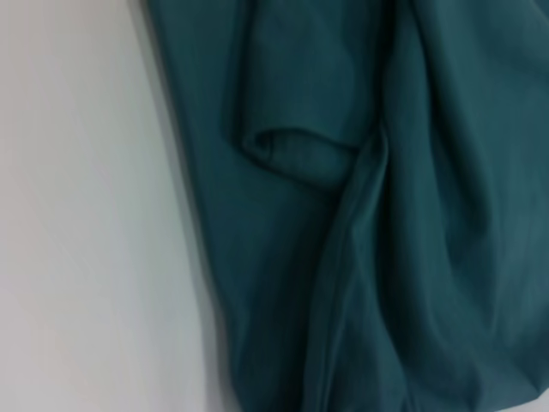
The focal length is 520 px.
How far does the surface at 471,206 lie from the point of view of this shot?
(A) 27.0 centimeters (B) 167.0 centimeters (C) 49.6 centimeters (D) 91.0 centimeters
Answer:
A
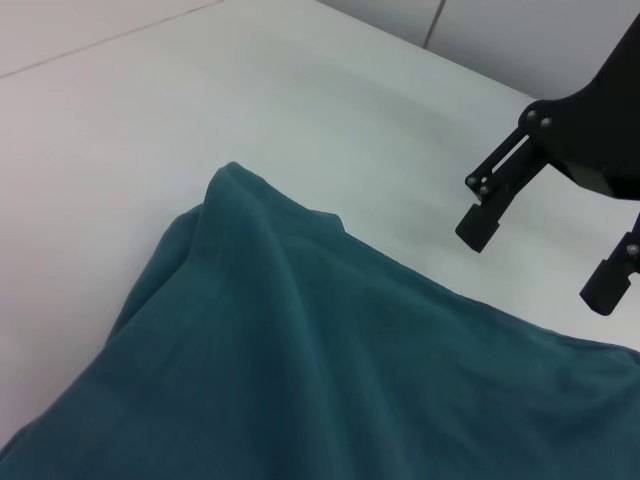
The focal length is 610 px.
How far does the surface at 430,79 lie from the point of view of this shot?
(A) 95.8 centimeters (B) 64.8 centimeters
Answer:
B
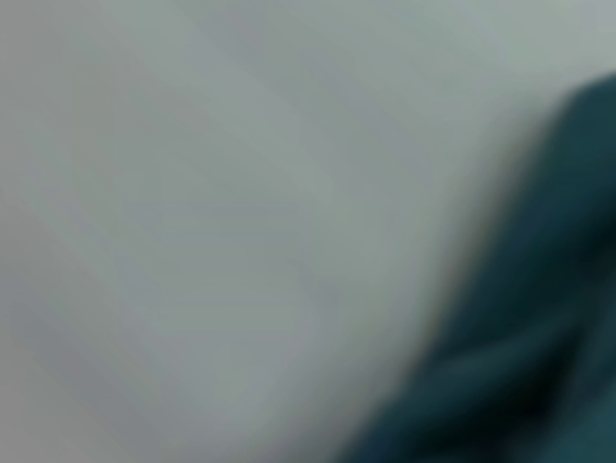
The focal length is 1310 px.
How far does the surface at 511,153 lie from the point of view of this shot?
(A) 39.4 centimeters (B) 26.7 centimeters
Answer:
A
